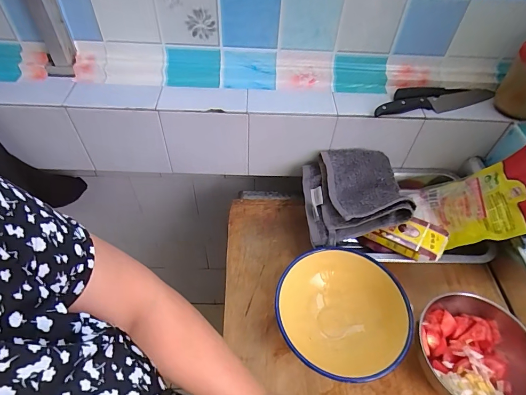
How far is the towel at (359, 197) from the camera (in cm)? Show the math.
Edges: (304, 204), (415, 204)
Real size parallel to the image plane ≈ 18.5 cm
Size in pixels = 415 − 304 = 111 px
Focal length ≈ 340 px
Distance = focal length × real size ÷ size in pixels = 340 × 18.5 ÷ 111 = 56.7 cm
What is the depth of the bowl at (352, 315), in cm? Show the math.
Edges: (275, 314), (413, 314)
Real size parallel to the image plane ≈ 19.1 cm
Size in pixels = 413 − 275 = 138 px
Distance = focal length × real size ÷ size in pixels = 340 × 19.1 ÷ 138 = 47.1 cm
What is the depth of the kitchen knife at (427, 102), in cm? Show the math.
Edges: (383, 103), (494, 96)
Real size parallel to the image plane ≈ 18.8 cm
Size in pixels = √((494 − 383)² + (103 − 96)²) = 111 px
Distance = focal length × real size ÷ size in pixels = 340 × 18.8 ÷ 111 = 57.6 cm
